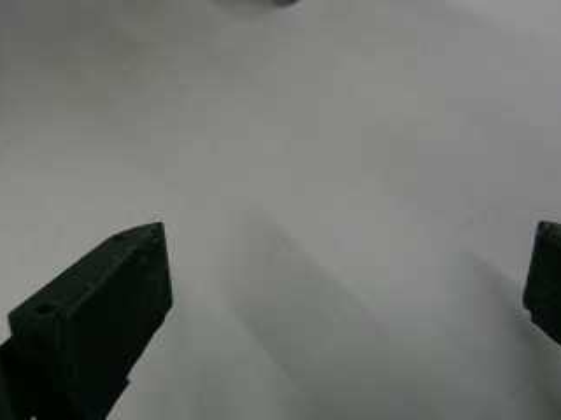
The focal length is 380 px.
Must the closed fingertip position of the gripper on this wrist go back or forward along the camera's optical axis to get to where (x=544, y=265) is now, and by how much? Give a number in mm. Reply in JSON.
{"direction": "back", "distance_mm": 41}

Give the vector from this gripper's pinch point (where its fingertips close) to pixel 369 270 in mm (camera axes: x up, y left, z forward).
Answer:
(-12, -9, 3)

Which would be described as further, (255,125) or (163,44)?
(163,44)

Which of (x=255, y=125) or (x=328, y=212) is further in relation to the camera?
(x=255, y=125)

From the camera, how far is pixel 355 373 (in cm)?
10.2

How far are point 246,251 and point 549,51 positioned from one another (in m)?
0.138

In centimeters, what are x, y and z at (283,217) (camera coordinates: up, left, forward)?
(-0.3, -0.1, 12.9)

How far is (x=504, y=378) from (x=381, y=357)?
0.032m

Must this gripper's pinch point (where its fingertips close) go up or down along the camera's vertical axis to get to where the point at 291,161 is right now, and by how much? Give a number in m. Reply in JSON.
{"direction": "up", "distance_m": 0.024}

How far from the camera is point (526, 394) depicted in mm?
91

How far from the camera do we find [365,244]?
0.119m

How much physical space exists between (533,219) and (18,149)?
199 mm

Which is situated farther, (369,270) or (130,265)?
(369,270)

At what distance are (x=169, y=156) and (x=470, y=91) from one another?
0.117m

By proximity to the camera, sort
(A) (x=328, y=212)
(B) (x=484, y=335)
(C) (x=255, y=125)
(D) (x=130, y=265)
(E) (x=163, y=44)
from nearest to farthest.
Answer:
1. (D) (x=130, y=265)
2. (B) (x=484, y=335)
3. (A) (x=328, y=212)
4. (C) (x=255, y=125)
5. (E) (x=163, y=44)

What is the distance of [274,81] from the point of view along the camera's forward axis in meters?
0.159

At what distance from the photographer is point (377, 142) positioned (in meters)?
0.135

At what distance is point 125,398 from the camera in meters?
0.111

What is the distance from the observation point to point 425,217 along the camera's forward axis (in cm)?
11.8

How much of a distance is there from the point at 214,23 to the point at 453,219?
14.3 centimetres

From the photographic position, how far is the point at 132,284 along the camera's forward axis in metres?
0.077

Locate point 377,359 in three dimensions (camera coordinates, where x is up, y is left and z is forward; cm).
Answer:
(-4.1, -2.7, 10.2)

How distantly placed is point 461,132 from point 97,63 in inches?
6.52

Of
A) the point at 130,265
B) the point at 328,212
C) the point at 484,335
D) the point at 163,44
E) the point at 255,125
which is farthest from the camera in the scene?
the point at 163,44

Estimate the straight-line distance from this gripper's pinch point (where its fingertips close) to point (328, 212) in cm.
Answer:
1.6

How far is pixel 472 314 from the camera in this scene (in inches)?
4.04

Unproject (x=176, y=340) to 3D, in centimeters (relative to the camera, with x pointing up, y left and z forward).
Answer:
(-3.9, 3.1, 11.7)
